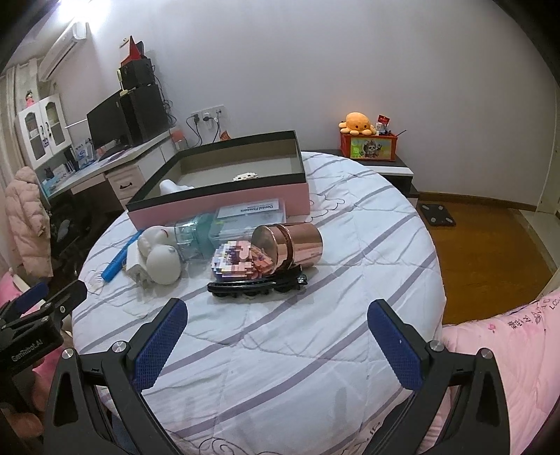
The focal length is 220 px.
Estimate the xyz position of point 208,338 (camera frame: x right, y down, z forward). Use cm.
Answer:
(-5.9, 8.6, 16.8)

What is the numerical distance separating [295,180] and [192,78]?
4.571ft

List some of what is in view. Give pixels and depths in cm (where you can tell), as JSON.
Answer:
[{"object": "orange plush", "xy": [360, 124], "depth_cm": 99.7}, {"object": "copper tin", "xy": [296, 245], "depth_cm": 18.4}, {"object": "black clip", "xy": [257, 285], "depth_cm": 19.1}, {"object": "pixel block", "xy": [232, 261], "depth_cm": 21.1}, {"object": "clear case", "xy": [248, 213]}]

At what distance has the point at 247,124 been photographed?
4.154 feet

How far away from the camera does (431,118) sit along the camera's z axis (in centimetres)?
101.1

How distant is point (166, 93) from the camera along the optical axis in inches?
43.71

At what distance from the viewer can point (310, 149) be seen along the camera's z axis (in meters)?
1.339

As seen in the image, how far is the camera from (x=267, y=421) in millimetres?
111

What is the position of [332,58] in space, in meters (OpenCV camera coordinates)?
(0.335, -1.073, 0.910)

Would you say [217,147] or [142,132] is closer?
[217,147]

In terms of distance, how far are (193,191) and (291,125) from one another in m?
1.205

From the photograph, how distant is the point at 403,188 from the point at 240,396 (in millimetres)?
1245

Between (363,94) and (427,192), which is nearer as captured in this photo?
(363,94)

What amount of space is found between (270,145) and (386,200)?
27.5 cm

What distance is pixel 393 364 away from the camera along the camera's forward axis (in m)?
0.072

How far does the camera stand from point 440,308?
15.9 cm

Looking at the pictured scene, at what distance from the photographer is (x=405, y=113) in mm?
1045

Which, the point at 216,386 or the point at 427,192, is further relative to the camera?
the point at 427,192
